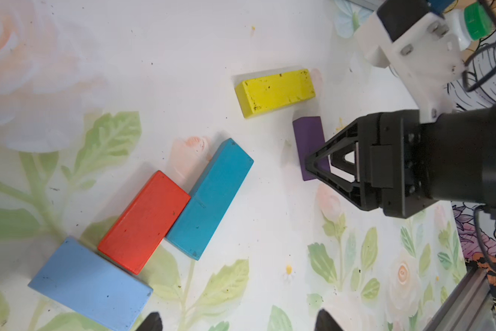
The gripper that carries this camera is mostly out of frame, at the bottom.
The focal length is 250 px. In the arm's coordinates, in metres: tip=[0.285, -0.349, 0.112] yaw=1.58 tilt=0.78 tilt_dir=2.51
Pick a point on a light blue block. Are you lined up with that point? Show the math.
Light blue block: pixel (80, 280)
Going straight down, the gripper lands at: (168, 275)
Offset right in the picture ≈ -0.054 m
Offset up in the picture ≈ 0.005 m
Picture right, in the arm's axes = (cos(yaw), sin(yaw)) = (cos(1.58), sin(1.58)) = (-0.009, 1.000)
Picture up, in the arm's axes = (-sin(yaw), cos(yaw)) = (-1.000, -0.009)
Move = offset right × picture right + offset up × picture up = -0.054 × (-0.009, 1.000) + 0.005 × (-1.000, -0.009) = (-0.005, -0.054) m
Target = tip + move = (0.285, -0.349) + (-0.005, -0.054) = (0.280, -0.403) m
Length of the move = √((-0.005)² + (-0.054)²) = 0.054 m
Lined up (within 0.02 m)? 0.054 ≥ 0.02, so no
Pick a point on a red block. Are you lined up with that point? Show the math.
Red block: pixel (130, 242)
Going straight down, the gripper lands at: (168, 275)
Offset right in the picture ≈ -0.028 m
Offset up in the picture ≈ 0.024 m
Picture right, in the arm's axes = (cos(yaw), sin(yaw)) = (cos(1.58), sin(1.58)) = (-0.009, 1.000)
Picture up, in the arm's axes = (-sin(yaw), cos(yaw)) = (-1.000, -0.009)
Move = offset right × picture right + offset up × picture up = -0.028 × (-0.009, 1.000) + 0.024 × (-1.000, -0.009) = (-0.024, -0.028) m
Target = tip + move = (0.285, -0.349) + (-0.024, -0.028) = (0.261, -0.377) m
Length of the move = √((-0.024)² + (-0.028)²) = 0.037 m
Lined up (within 0.02 m)? 0.037 ≥ 0.02, so no
